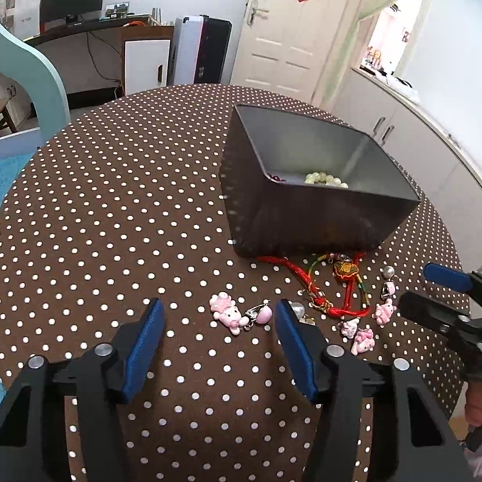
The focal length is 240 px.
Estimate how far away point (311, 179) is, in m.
0.221
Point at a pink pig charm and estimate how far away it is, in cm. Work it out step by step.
Pixel: (224, 309)
Opposite edges: (212, 297), (242, 327)
Span in pixels = √((242 - 212)² + (327 - 297)²) = 42 px
True span ≈ 2.5 cm
Distance = focal length × true span / span in pixels = 240 × 2.5 / 42 = 14.3 cm
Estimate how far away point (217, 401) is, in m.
0.110
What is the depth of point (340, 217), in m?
0.142
